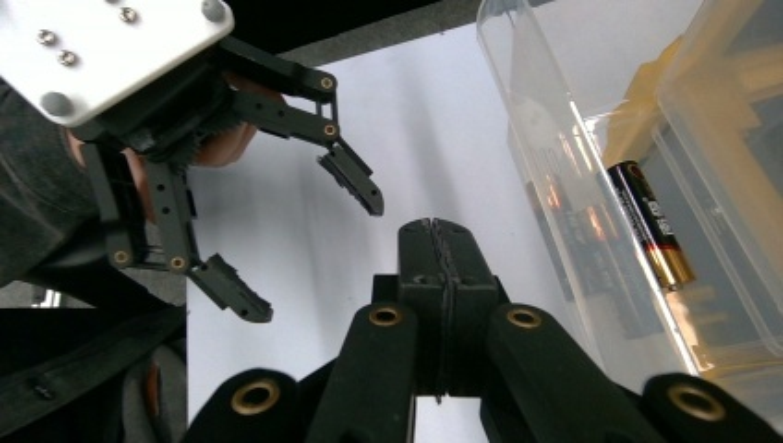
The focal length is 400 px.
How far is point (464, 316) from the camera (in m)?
0.081
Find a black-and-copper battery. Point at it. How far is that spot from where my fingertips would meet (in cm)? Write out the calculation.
Where the fingertips would meet: at (422, 252), depth ≈ 11.2 cm
Black-and-copper battery: at (654, 233), depth ≈ 14.0 cm
Forward = object depth − fingertip depth = 14.0 − 11.2 = 2.8 cm
Right of the fingertips ≈ 8.4 cm
Down from the fingertips ≈ -0.4 cm
Straight-line distance = √(forward² + right² + down²) = √(2.8² + 8.4² + (-0.4)²) = 8.9 cm
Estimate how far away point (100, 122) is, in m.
0.156
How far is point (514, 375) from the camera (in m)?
0.063
